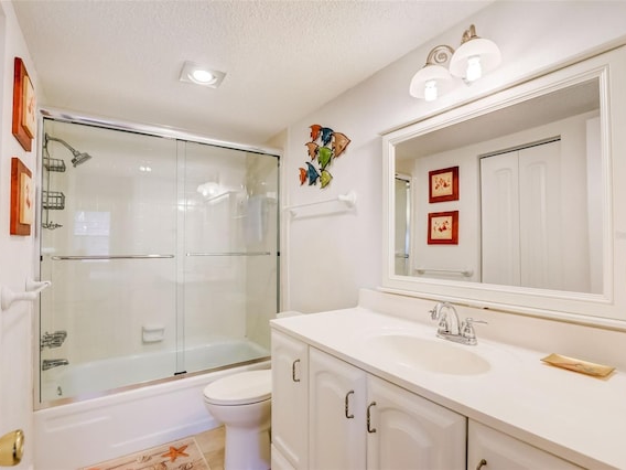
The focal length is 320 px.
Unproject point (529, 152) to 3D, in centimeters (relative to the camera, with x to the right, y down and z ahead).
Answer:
(81, -31, 122)

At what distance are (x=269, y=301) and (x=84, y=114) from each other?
6.24 ft

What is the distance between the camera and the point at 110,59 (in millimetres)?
1648

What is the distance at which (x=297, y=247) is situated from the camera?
251cm

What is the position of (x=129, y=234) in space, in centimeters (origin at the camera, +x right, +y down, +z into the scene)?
(-153, 0, 259)

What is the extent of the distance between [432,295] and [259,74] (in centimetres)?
153

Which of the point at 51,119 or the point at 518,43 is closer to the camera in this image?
the point at 518,43

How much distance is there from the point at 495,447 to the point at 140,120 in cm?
281

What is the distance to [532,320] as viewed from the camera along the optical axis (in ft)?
3.80

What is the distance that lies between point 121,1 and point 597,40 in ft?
5.73

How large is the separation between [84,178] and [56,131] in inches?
17.0

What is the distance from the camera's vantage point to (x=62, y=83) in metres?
1.86

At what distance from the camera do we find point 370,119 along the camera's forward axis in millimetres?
1864

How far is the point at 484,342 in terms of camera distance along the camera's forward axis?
1.24 meters

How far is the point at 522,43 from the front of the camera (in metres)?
1.23

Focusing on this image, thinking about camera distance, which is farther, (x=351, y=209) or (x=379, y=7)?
(x=351, y=209)

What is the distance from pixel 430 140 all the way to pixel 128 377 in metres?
2.58

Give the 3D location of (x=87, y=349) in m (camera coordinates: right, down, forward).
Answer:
(-1.75, 0.88, 2.40)

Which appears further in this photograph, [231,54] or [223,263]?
[223,263]

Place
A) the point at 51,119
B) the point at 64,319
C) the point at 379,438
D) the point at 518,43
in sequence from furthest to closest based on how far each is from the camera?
the point at 64,319
the point at 51,119
the point at 518,43
the point at 379,438

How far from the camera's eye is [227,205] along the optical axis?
9.73ft

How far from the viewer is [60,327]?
2203 millimetres

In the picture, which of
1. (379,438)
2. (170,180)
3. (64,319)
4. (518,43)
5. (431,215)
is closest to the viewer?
(379,438)
